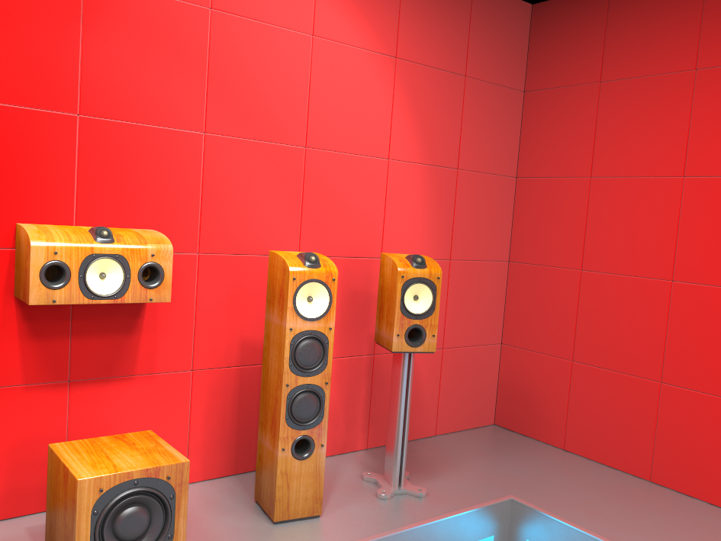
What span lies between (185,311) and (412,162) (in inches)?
55.9

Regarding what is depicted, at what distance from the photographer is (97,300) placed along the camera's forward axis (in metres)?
2.36

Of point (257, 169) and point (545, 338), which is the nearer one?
point (257, 169)

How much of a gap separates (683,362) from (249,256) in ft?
6.89

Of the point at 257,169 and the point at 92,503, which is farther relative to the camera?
the point at 257,169

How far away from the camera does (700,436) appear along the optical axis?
10.4 feet

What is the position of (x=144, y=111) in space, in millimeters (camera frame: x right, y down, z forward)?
(-841, -618, 2626)

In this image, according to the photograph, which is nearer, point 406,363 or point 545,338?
point 406,363

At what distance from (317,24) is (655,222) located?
1889mm

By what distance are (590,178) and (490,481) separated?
167cm

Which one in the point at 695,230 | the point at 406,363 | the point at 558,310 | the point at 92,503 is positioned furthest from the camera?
the point at 558,310

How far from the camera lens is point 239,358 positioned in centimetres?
300

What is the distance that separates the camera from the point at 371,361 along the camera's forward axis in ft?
11.4

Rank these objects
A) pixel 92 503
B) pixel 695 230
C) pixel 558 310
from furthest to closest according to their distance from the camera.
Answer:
1. pixel 558 310
2. pixel 695 230
3. pixel 92 503

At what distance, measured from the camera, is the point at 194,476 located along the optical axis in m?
2.92

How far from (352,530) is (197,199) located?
4.79 ft

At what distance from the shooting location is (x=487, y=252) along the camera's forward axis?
394cm

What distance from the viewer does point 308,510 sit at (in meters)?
2.65

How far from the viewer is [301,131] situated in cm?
308

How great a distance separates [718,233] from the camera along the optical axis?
3.12 metres

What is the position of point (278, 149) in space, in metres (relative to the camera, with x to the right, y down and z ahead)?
(-0.36, -0.54, 3.01)

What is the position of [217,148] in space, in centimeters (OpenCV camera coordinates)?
(-60, -51, 283)

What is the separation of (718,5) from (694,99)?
0.42m
